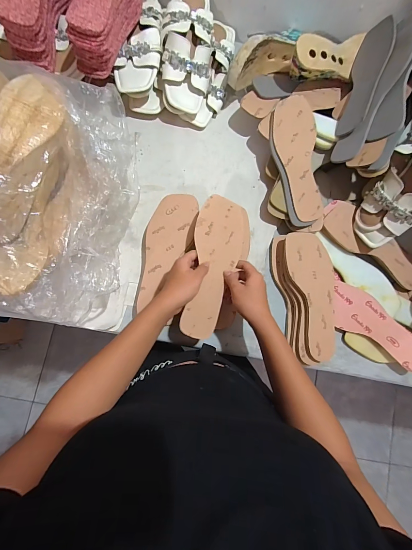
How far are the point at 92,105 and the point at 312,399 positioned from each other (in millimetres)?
512

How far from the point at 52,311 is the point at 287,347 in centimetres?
32.4

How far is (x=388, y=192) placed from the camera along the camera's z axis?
1.629ft

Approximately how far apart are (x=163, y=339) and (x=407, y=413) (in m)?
1.423

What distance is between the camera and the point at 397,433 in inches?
52.13

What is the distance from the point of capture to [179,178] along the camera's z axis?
1.905ft

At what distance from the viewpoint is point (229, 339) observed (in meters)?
0.534

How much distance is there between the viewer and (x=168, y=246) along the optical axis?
0.517m

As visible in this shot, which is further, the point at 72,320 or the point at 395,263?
the point at 395,263

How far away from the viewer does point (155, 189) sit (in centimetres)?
57.0

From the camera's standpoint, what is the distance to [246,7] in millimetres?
591

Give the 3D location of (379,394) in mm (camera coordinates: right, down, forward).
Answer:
(861, 591, 1383)

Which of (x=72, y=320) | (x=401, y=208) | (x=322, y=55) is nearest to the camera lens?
(x=72, y=320)

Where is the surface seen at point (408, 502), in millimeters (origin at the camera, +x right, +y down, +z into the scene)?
(932, 1046, 1284)

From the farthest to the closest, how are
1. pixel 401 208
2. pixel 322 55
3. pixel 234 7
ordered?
1. pixel 234 7
2. pixel 322 55
3. pixel 401 208

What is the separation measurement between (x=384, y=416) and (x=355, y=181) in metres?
1.280

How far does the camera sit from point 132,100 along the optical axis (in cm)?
57.0

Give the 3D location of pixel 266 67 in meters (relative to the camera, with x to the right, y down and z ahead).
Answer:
(0.127, -0.435, 0.585)

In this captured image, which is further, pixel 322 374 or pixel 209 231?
pixel 322 374

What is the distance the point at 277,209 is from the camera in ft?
1.797

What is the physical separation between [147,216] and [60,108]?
0.233 metres

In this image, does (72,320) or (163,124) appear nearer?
(72,320)

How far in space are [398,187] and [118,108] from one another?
0.482 meters
